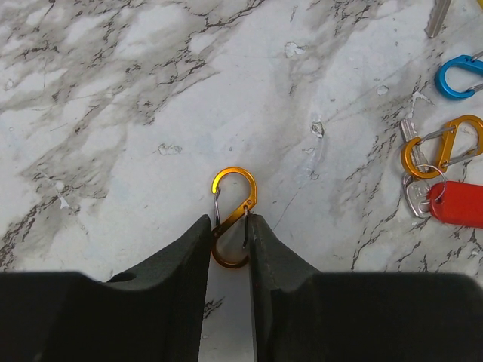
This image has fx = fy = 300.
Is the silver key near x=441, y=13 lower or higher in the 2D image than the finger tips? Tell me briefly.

The silver key near x=441, y=13 is higher in the 2D image.

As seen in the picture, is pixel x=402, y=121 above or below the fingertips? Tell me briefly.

Pixel x=402, y=121 appears above the fingertips in the picture.

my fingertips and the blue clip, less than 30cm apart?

yes

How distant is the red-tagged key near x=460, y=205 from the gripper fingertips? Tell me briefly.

Looks like 11.9cm.

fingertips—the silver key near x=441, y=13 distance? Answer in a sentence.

It's 16.1cm.

